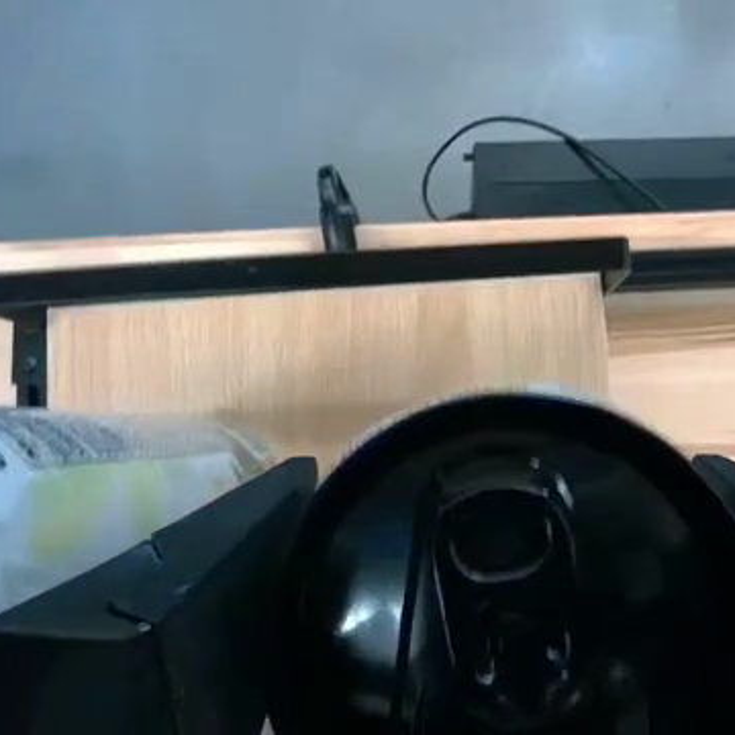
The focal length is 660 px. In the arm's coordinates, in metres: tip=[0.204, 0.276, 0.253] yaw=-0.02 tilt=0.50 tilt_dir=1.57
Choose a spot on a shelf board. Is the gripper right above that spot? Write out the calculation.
Shelf board: pixel (321, 350)
Spot straight below the gripper: (510, 488)
Offset right in the image ~ -0.056 m
Offset up in the image ~ 0.046 m
Image right, in the arm's axes = (cos(yaw), sin(yaw)) = (cos(-0.02), sin(-0.02)) = (1.000, -0.020)
Image up, in the arm's axes = (-sin(yaw), cos(yaw)) = (0.020, 1.000)
Move = offset right * image right + offset up * image up = -0.056 * (1.000, -0.020) + 0.046 * (0.020, 1.000) = (-0.055, 0.047) m
Goal = tip + move = (0.204, 0.276) + (-0.055, 0.047) = (0.149, 0.323) m
Distance to move = sqrt((-0.055)**2 + 0.047**2) = 0.072 m
Lined up (within 0.02 m)? 0.072 >= 0.02, so no
